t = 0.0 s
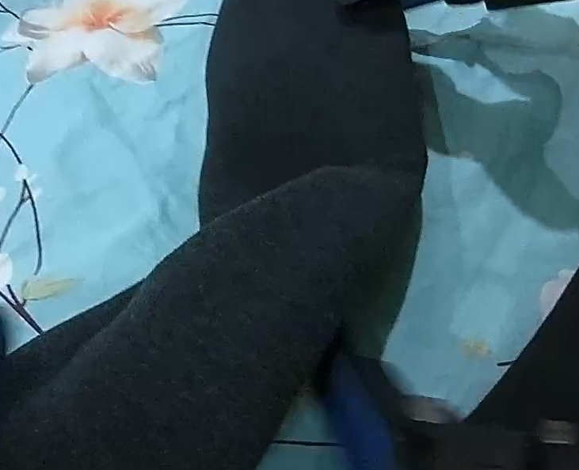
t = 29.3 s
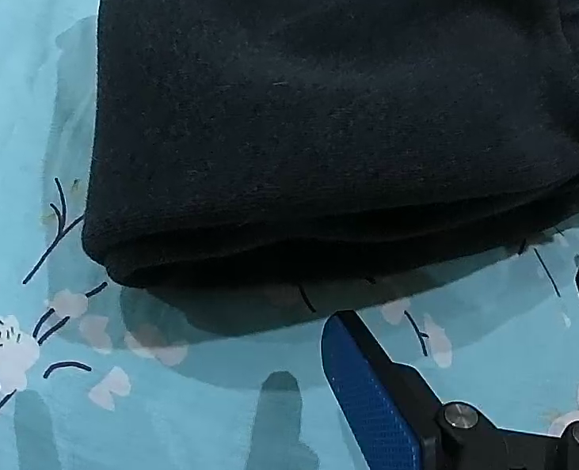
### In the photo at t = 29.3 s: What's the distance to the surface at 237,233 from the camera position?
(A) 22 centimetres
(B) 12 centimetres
B

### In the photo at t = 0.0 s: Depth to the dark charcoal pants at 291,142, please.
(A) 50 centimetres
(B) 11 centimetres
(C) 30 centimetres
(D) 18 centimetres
D

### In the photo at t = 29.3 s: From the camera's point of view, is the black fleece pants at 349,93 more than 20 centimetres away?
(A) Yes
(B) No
B

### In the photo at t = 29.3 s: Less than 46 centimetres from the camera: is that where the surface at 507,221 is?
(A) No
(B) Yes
B

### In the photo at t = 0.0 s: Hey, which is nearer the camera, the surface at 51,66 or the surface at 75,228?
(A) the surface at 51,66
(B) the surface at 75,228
B

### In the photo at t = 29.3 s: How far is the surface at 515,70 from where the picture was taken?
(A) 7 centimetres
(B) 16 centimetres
B

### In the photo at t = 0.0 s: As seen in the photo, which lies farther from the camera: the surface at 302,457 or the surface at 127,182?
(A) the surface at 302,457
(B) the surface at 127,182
B

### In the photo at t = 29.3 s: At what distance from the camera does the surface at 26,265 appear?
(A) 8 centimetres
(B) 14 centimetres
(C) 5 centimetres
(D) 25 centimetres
B

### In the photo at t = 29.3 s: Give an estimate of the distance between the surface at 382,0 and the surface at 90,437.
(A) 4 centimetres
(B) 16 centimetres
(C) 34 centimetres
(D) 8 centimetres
B

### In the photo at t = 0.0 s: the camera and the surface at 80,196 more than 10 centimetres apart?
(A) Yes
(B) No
A

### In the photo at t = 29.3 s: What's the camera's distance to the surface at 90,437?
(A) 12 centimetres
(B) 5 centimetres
A

